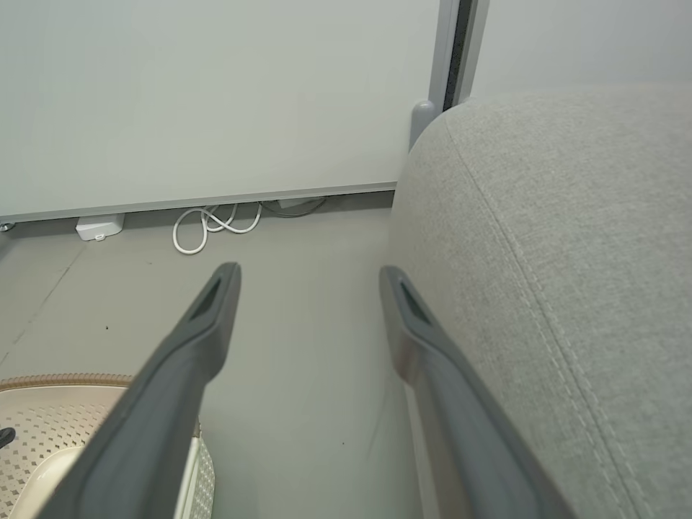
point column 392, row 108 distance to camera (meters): 0.632
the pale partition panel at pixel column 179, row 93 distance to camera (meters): 0.571
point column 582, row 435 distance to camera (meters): 0.147
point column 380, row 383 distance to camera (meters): 0.512
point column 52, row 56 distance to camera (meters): 0.504
